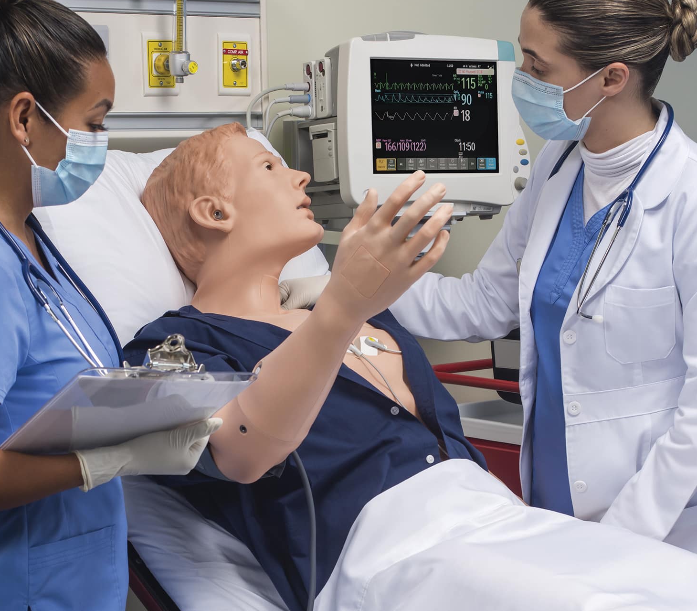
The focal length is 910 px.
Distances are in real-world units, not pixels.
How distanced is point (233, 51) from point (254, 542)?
134 centimetres

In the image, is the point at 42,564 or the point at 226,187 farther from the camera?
the point at 226,187

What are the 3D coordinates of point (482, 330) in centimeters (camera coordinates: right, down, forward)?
(31, 6, 212)

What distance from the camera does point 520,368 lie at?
196 centimetres

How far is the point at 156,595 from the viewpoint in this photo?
5.00 ft

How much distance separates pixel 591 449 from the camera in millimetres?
1720

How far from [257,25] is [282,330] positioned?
1069 millimetres

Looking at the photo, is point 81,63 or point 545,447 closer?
point 81,63

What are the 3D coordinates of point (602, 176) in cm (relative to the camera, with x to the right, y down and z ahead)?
(50, -25, 179)

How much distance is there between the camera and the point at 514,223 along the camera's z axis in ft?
6.67

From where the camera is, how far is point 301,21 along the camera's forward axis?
2.58 metres

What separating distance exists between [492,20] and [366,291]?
1.99m

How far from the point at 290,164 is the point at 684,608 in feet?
5.60

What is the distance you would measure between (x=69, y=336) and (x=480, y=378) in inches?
52.1

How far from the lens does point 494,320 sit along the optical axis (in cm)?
211

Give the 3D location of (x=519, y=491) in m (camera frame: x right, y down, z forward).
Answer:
(0.41, 0.44, 2.18)

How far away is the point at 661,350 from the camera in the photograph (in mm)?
1688

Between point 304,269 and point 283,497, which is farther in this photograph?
point 304,269

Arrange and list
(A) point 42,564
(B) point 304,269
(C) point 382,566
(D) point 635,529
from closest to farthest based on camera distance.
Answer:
(A) point 42,564, (C) point 382,566, (D) point 635,529, (B) point 304,269

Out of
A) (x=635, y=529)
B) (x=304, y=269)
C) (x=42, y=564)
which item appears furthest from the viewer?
(x=304, y=269)

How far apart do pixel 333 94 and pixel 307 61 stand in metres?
0.40

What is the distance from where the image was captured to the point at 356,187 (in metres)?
2.21

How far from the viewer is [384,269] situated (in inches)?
44.9
